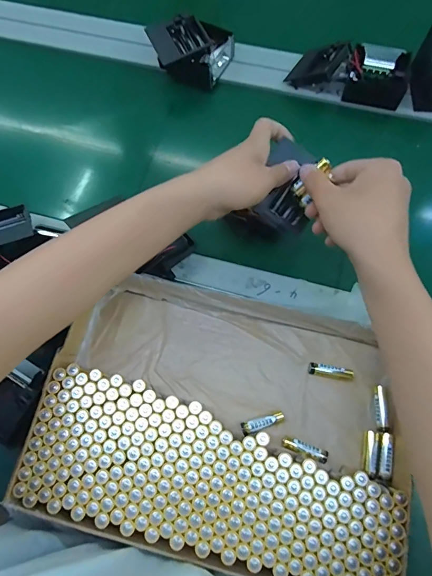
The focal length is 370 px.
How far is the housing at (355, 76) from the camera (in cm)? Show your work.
Edge pixels: (292, 69), (407, 89)
Physical span: about 17.8 cm
Span in pixels = sqrt((407 - 292)^2 + (89 - 69)^2) = 117 px
Distance = focal length * physical span / span in pixels = 370 * 17.8 / 117 = 56.3 cm
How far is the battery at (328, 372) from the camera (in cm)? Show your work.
Edge pixels: (307, 367), (354, 375)
Physical span: about 5.4 cm
Span in pixels = sqrt((354 - 307)^2 + (375 - 367)^2) = 48 px
Distance = focal length * physical span / span in pixels = 370 * 5.4 / 48 = 41.6 cm
